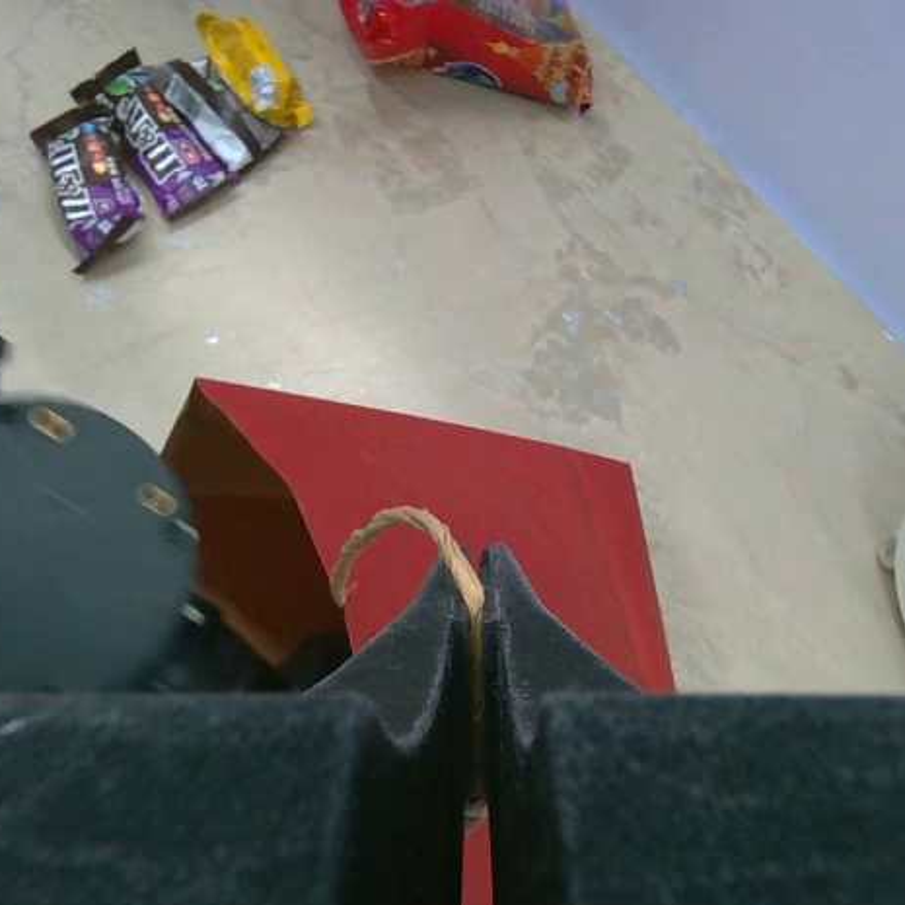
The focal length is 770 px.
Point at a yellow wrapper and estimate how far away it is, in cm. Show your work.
Pixel: (246, 59)
Edge pixels: (232, 84), (277, 54)
Apparent size = sqrt((277 - 232)^2 + (84 - 54)^2) = 54 px
True size ≈ 4.3 cm
Distance = focal length * true size / apparent size = 770 * 4.3 / 54 = 61.3 cm
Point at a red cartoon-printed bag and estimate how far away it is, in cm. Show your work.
Pixel: (518, 47)
Edge pixels: (364, 55), (588, 55)
Apparent size = 588 - 364 = 224 px
True size ≈ 18.7 cm
Distance = focal length * true size / apparent size = 770 * 18.7 / 224 = 64.3 cm
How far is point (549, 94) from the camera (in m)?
0.652
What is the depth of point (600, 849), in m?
0.031
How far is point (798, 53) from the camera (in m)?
0.611
